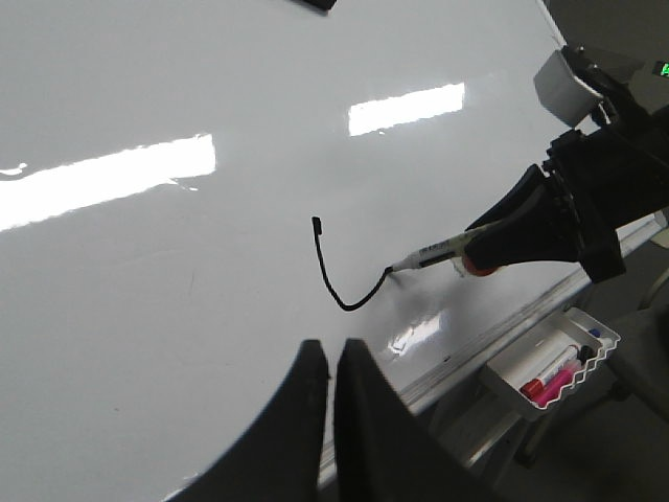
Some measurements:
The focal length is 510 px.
depth of the spot at [300, 272]
(in metres) Reply in plain English.
I'd say 0.348m.
depth of the spot at [2, 256]
(in metres) Reply in plain English.
I'd say 0.249m.
depth of the spot at [117, 363]
(in metres) Reply in plain English.
I'd say 0.261m.
depth of the spot at [125, 384]
(in metres) Reply in plain English.
I'd say 0.260m.
depth of the spot at [155, 165]
(in metres) Reply in plain English.
I'd say 0.314m.
depth of the spot at [301, 54]
(in metres) Reply in plain English.
I'd say 0.429m.
Can you tell how far the spot at [484, 380] is from the camera? (in metres) Reply in plain English.
The camera is 0.633m from the spot at [484, 380].
Calculate the distance from the spot at [155, 165] to the spot at [125, 384]. (in metres) Reply in plain English.
It comes to 0.128m.
